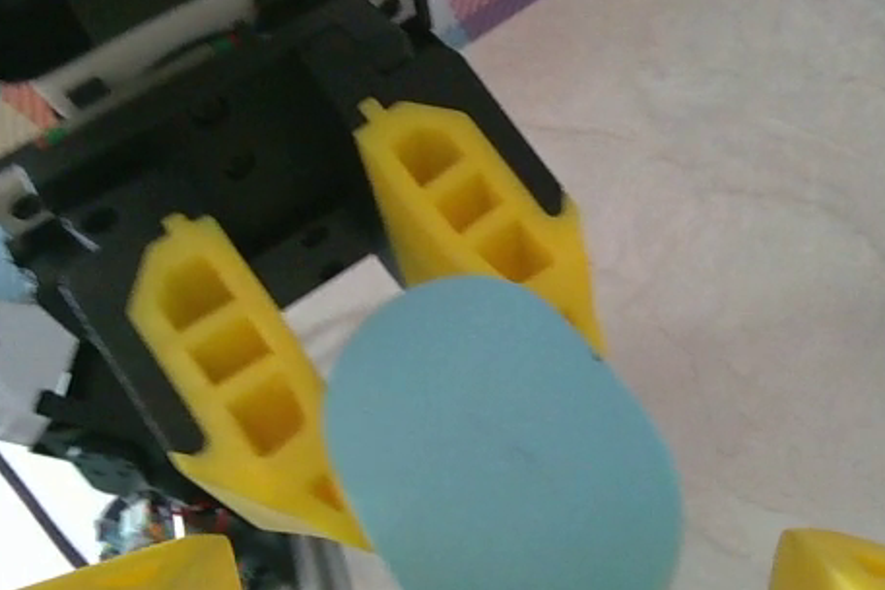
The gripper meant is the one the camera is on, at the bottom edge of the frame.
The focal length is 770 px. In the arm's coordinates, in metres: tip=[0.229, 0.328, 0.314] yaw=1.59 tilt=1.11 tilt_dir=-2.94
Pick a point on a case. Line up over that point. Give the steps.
Case: pixel (501, 478)
Going straight down, the gripper lands at: (505, 576)
Gap right in the image: about 0.001 m
Gap up in the image: about 0.012 m
Image right, in the arm's axes = (cos(yaw), sin(yaw)) = (cos(1.59), sin(1.59)) = (-0.019, 1.000)
Image up, in the arm's axes = (-sin(yaw), cos(yaw)) = (-1.000, -0.019)
Move = gap right * image right + gap up * image up = 0.001 * (-0.019, 1.000) + 0.012 * (-1.000, -0.019) = (-0.012, 0.001) m
New position = tip + move = (0.229, 0.328) + (-0.012, 0.001) = (0.217, 0.329) m
Length of the move = sqrt((-0.012)^2 + 0.001^2) = 0.012 m
Lined up before moving (within 0.02 m)? 0.012 < 0.02, so yes
